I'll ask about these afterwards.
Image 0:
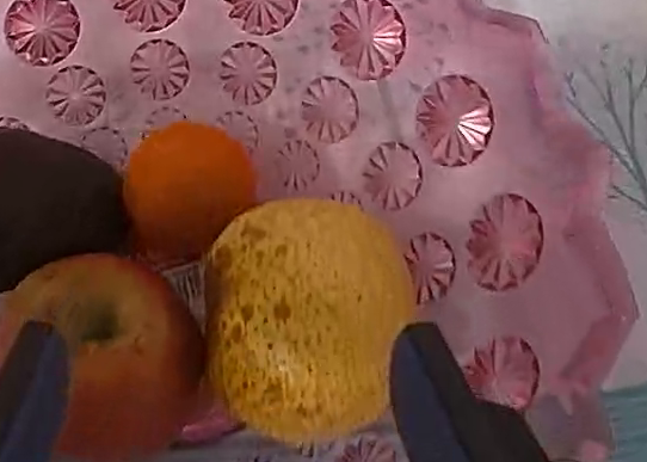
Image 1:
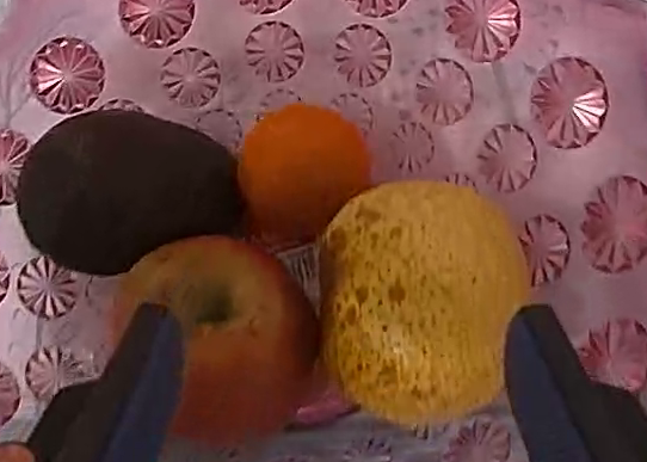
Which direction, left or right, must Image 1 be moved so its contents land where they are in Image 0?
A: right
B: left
B

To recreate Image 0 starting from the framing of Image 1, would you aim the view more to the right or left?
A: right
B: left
A

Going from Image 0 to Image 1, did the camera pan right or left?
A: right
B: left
B

